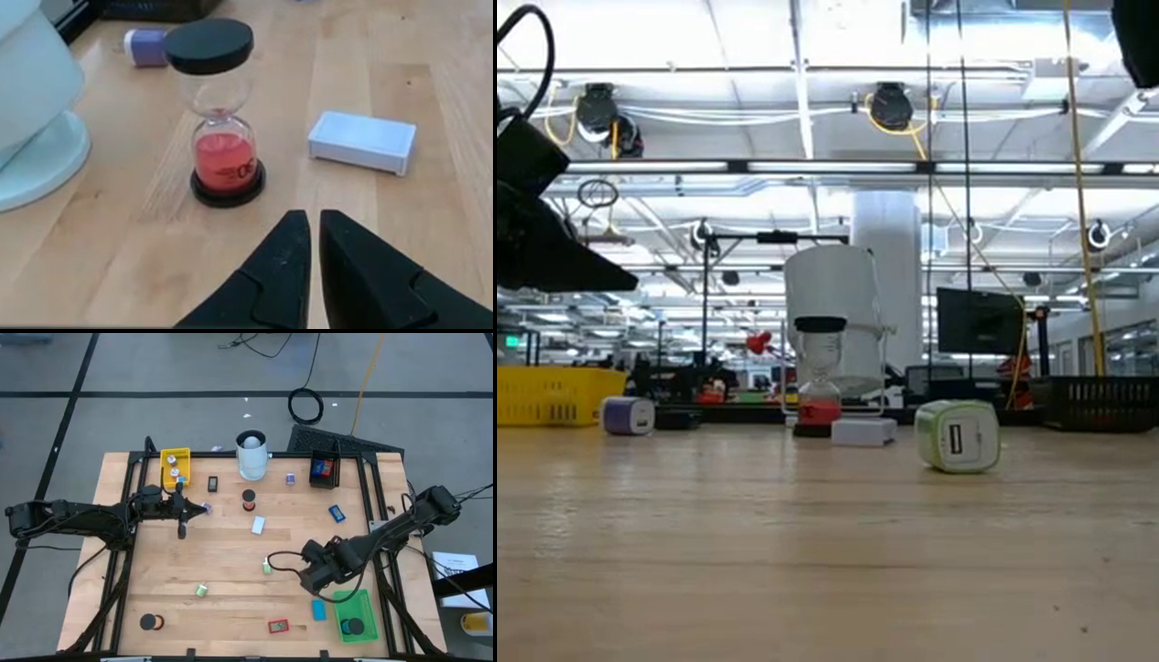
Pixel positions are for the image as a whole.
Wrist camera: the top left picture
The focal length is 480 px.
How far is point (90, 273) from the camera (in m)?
0.249
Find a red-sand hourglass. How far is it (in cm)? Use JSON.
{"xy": [217, 114], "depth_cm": 25.5}
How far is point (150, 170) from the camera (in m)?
0.313
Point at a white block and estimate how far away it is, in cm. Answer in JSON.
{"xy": [362, 143], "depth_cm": 28.9}
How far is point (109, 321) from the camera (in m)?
0.225
